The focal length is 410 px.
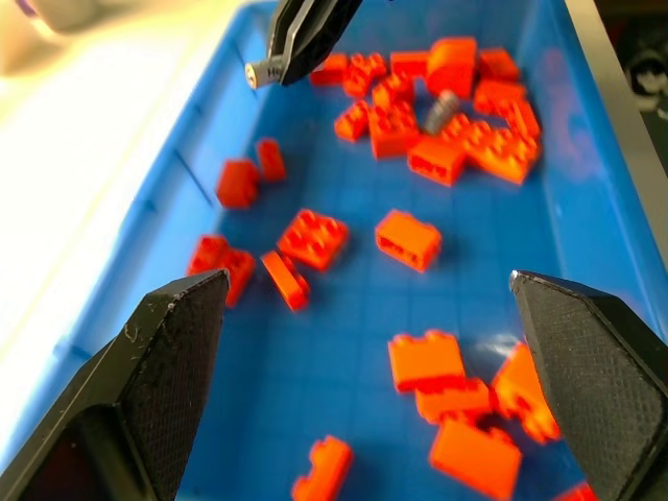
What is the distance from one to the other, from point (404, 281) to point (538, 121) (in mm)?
146

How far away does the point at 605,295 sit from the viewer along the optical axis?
0.07 m

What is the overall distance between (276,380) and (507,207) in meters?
0.17

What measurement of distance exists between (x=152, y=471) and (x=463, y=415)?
14.3 cm

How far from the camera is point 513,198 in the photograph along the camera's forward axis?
9.71 inches

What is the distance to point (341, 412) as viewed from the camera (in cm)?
19.2

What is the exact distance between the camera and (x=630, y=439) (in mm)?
61

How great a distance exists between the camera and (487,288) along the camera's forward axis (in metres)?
0.22

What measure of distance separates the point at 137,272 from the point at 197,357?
0.14 metres

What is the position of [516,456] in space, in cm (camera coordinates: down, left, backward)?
(7.8, -7.0, -15.7)

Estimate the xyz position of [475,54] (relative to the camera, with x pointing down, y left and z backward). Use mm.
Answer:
(-141, -99, -287)

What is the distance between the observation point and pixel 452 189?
0.846ft

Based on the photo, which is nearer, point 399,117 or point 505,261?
point 505,261

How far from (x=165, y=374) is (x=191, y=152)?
20.5 centimetres

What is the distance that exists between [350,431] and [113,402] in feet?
0.49

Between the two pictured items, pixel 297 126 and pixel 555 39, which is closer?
pixel 555 39

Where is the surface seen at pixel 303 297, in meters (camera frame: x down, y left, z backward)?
(0.024, 0.017, -0.222)

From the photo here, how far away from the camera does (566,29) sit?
0.805 feet

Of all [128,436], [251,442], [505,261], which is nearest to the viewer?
[128,436]

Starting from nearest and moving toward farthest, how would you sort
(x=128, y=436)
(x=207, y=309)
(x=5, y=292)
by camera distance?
1. (x=128, y=436)
2. (x=207, y=309)
3. (x=5, y=292)

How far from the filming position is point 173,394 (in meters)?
0.07

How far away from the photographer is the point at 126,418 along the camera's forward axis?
57 millimetres

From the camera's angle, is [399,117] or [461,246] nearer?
[461,246]
